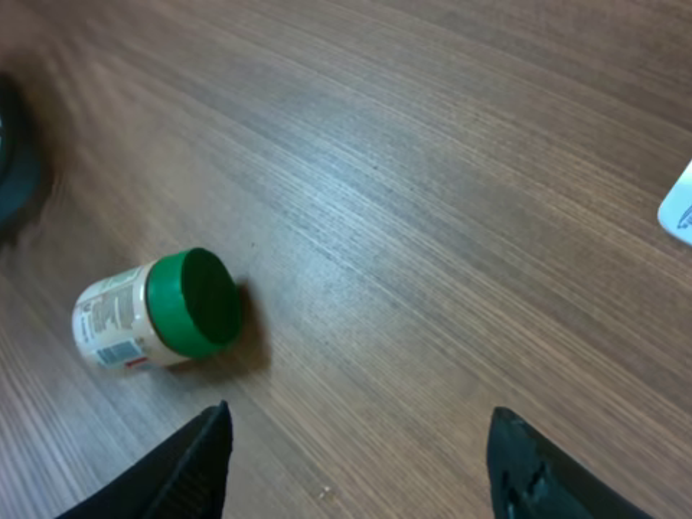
- The jar: nearer than 0.1 metres to the end effector's fingertips? Yes or no?
- No.
- The barcode — how far ahead of the fingertips along the approach axis?
- 0.156 metres.
- how much left or right till im lined up with the barcode
- Left 0.140 metres.
